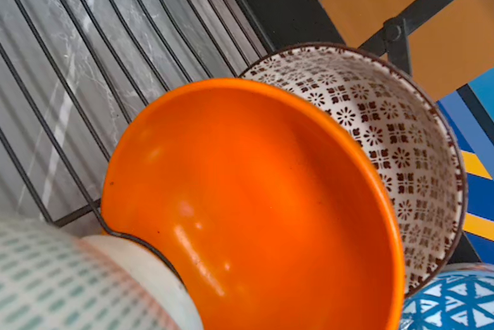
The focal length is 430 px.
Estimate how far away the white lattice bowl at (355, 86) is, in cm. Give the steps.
Physical size ≈ 9.5 cm
Edge pixels: (305, 45), (456, 245)
Size in pixels = √((456 - 305)² + (245 - 45)²) = 251 px
Distance = focal length × physical size / size in pixels = 430 × 9.5 / 251 = 16.3 cm
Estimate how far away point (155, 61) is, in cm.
25.4
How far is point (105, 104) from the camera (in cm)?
22.0
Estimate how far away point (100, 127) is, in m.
0.213
